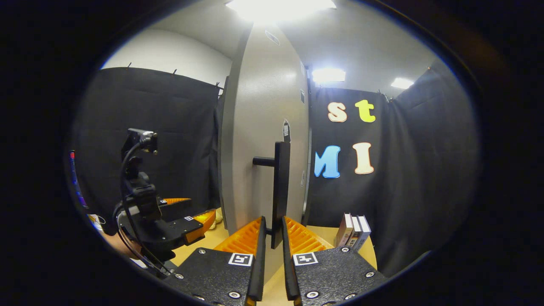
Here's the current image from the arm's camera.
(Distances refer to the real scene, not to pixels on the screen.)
Question: Distance, pixel 338,146 to pixel 275,160?
Answer: ~30.3 inches

Question: Distance, pixel 272,130 to pixel 369,126?
Answer: ~34.8 inches

Question: Distance, pixel 325,195 to pixel 230,103?
Answer: ~32.4 inches

Question: Tell me the distance from the camera to pixel 272,130.
Answer: ~5.6 inches

Question: Give me the depth of pixel 230,103.
Answer: ~3.7 inches

